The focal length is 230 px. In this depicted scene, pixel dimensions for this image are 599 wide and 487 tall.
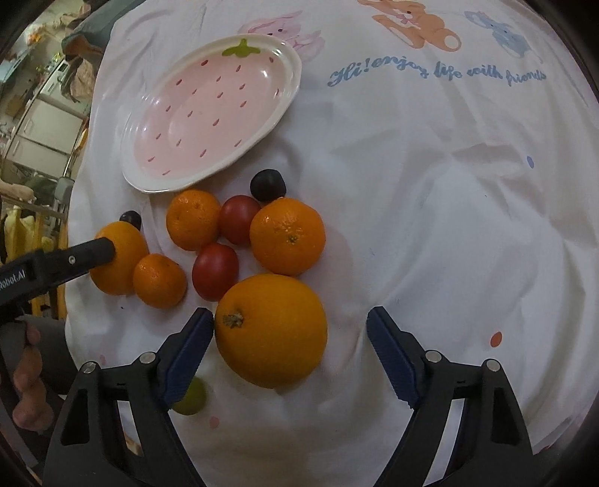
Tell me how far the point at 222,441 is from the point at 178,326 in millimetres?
95

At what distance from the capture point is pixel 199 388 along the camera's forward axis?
131 millimetres

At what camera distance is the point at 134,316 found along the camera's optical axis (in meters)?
0.163

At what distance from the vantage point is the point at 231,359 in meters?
0.098

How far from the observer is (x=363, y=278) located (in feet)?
0.397

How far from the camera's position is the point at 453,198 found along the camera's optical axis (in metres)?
0.114

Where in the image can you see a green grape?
[189, 397]

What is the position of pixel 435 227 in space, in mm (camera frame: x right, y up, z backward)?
(83, 13, -114)

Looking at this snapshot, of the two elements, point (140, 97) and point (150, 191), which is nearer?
point (150, 191)

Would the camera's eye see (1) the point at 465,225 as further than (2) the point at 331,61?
No

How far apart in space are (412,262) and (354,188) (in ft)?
0.181

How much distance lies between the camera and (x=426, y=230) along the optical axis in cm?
11.5

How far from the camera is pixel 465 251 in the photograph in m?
0.105

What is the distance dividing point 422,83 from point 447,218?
0.370 feet

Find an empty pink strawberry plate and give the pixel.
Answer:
(209, 112)

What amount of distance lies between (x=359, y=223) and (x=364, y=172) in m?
0.032

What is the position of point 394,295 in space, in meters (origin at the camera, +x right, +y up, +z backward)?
(0.055, -0.024, -0.113)

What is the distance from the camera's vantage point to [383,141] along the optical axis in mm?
127

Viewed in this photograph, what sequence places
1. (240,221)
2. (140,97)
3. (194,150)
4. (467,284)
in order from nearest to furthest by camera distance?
1. (467,284)
2. (240,221)
3. (194,150)
4. (140,97)
